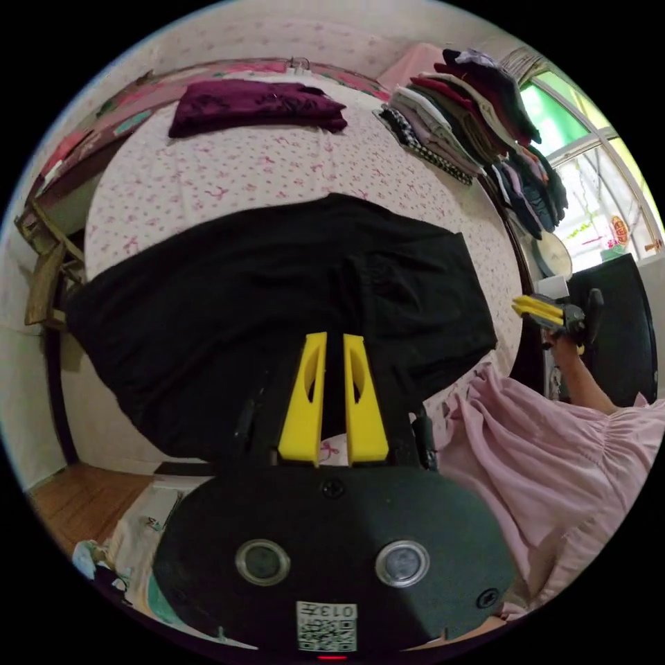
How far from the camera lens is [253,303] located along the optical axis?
248mm

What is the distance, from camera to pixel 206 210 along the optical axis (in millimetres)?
247

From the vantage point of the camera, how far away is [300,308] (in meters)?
0.272

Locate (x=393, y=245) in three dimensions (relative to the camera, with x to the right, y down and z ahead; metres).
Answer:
(0.115, -0.182, 0.352)

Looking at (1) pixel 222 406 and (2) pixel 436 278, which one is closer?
(1) pixel 222 406

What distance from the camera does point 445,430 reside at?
0.358 m

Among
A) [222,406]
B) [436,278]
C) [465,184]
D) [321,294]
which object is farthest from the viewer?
[465,184]

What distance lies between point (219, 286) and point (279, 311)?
9.2 cm

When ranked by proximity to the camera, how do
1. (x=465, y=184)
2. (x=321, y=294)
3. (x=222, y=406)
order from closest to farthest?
(x=222, y=406)
(x=321, y=294)
(x=465, y=184)

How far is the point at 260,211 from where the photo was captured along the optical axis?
0.273 metres

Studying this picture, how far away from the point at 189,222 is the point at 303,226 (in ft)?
0.653

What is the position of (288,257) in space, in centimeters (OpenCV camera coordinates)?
(-7.2, -12.2, 27.8)

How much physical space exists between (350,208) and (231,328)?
12.30 inches

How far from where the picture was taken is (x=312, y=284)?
0.935 feet

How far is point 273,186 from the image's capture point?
29.6 cm

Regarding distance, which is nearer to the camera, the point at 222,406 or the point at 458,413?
the point at 222,406

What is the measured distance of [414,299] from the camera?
0.349m

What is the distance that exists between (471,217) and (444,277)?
0.455 meters

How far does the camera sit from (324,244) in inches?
11.88

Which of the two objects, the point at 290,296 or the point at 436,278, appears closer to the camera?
the point at 290,296

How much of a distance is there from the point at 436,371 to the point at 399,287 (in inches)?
7.04

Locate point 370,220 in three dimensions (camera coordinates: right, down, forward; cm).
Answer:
(6.9, -23.3, 34.6)

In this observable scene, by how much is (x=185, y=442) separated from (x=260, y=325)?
19.4 cm
